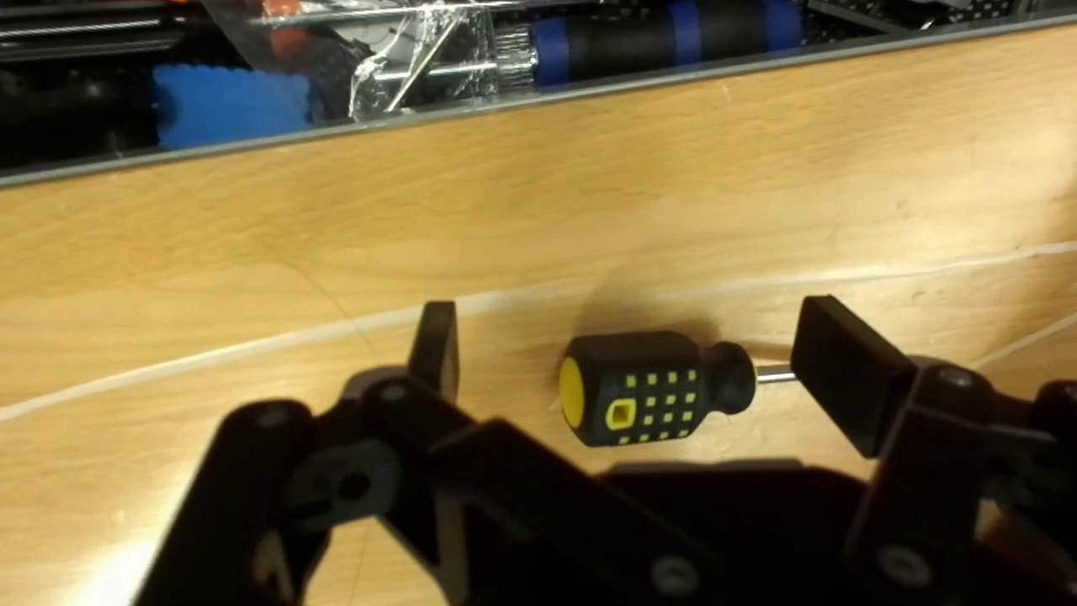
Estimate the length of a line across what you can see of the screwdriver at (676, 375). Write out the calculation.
True span ≈ 3.8 cm
Edges: (673, 332), (681, 437)
Span in pixels = √((681 − 673)² + (437 − 332)²) = 105 px
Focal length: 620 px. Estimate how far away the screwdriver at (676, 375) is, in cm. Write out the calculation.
Distance = focal length × true span ÷ span in pixels = 620 × 3.8 ÷ 105 = 22.4 cm
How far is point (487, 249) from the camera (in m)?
0.22
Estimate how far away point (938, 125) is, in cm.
22.0
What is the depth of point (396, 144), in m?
0.21
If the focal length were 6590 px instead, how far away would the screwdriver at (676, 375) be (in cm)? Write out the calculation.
Distance = focal length × true span ÷ span in pixels = 6590 × 3.8 ÷ 105 = 238.5 cm
